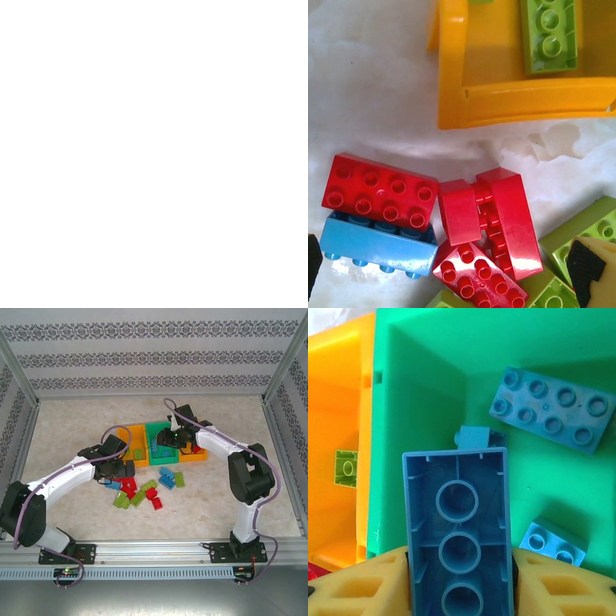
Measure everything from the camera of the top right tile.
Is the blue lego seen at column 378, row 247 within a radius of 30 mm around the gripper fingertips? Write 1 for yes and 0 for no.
0
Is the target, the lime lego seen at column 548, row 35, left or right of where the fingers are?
right
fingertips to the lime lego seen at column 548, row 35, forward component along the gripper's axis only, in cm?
11.0 cm
